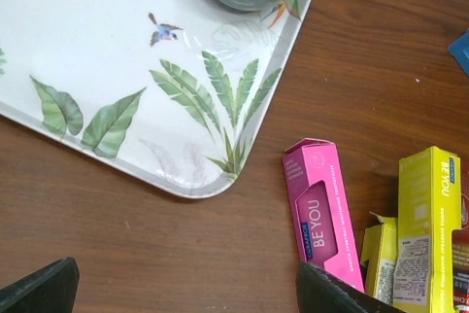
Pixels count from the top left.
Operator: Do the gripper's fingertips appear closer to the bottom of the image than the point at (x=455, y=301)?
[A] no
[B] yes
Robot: A
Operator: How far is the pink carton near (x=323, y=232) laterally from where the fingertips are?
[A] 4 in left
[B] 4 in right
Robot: B
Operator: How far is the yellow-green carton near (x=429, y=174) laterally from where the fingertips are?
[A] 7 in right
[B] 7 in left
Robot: A
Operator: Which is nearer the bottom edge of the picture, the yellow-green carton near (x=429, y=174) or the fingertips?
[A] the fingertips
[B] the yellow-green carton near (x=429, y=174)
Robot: A
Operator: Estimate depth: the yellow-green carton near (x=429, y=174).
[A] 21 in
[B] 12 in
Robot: B
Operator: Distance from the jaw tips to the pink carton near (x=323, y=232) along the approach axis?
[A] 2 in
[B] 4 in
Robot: B
